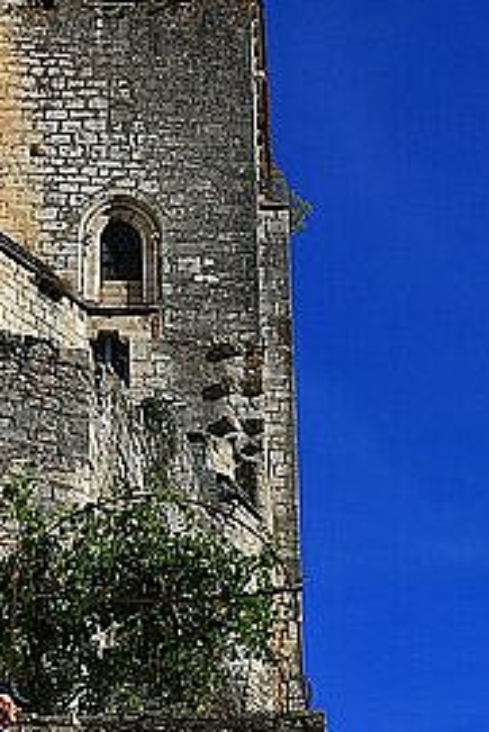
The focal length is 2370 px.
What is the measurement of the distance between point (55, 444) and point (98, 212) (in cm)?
1348

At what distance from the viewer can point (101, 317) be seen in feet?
127

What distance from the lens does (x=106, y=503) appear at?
26.9 m

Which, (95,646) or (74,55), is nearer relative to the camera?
(95,646)

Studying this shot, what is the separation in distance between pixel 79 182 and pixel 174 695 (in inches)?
773

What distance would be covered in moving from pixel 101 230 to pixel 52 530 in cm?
1506

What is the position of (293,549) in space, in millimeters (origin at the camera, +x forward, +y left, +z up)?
(37557, -766, -2904)

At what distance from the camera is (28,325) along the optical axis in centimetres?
3550

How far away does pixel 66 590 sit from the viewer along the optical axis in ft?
73.1

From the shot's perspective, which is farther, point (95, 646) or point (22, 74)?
point (22, 74)

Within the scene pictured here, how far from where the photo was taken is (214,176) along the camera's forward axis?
39.8m

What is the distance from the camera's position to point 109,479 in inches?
1093

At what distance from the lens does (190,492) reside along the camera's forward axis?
31.4 m

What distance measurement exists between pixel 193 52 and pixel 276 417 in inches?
269

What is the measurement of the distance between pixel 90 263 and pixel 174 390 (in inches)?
111

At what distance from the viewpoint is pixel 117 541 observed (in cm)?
2287

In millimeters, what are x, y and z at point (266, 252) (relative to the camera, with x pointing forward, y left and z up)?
(40659, -371, 1949)

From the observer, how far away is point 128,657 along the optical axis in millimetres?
21597

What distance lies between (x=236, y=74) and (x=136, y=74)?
1.73 metres

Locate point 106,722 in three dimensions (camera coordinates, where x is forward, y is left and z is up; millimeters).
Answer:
(17484, 1017, -2631)

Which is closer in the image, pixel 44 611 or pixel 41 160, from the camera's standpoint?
pixel 44 611
